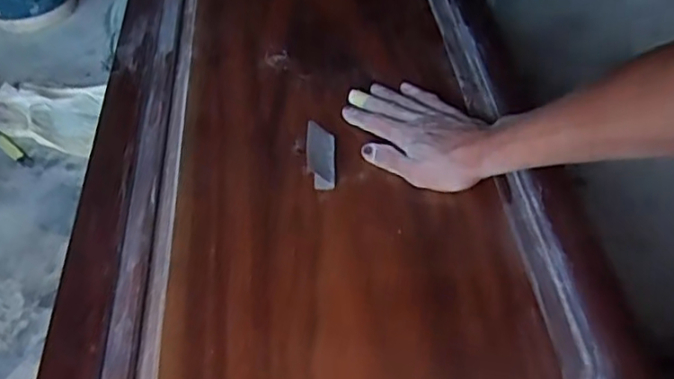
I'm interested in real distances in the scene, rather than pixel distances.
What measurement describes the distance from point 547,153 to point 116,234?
394 mm

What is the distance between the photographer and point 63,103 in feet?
3.53

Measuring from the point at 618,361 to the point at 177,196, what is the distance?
1.398ft

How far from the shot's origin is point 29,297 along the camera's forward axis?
0.83 meters

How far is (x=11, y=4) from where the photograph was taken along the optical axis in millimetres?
1233

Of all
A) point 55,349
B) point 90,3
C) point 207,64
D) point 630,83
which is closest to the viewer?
point 630,83

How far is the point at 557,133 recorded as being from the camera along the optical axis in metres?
0.50

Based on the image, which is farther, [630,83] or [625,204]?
[625,204]

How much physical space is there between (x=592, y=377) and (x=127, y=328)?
14.70 inches

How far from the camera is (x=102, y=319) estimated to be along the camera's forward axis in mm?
513

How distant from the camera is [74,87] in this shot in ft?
3.63

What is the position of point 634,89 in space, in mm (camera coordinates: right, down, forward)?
(212, -71, 437)

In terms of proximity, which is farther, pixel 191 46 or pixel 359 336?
pixel 191 46

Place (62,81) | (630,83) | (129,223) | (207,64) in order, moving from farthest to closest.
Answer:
(62,81), (207,64), (129,223), (630,83)

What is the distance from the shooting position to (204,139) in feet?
2.19

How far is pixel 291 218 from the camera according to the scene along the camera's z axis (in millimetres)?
583

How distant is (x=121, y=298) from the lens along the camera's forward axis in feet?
1.74

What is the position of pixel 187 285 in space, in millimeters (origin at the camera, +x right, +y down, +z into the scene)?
(-132, 85, 542)

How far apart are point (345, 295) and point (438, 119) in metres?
0.21

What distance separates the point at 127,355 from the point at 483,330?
29.2 centimetres

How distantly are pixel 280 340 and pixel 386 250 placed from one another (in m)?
0.12

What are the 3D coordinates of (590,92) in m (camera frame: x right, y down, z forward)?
(0.199, -0.076, 0.480)
